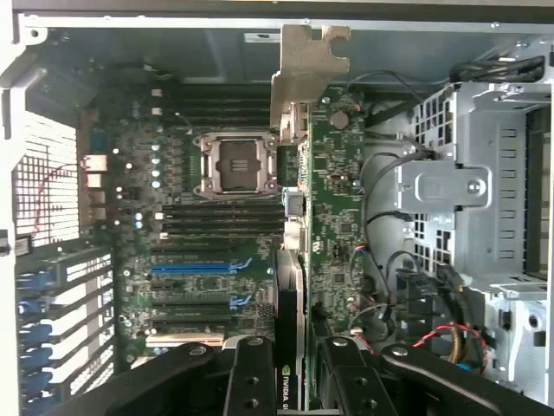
1. How distant is the CPU socket at 235,165 from the drive cage at 468,190 in cm? No need to be exact. Number only.
24
2. what is distance of the gpu at 334,198 to the camera
Report lengths in cm. No need to be exact. Number only.
39
3. Is the distance from the camera to the CPU socket at 235,165 greater than the distance to the drive cage at 468,190? (yes/no)
yes
4. Where along the depth axis is the spot at pixel 58,387, counting from the camera in cm? No need to be exact. Number only.
28
5. What's the camera depth reading for the spot at pixel 503,48 in cm? No need to be exact. Number only.
29
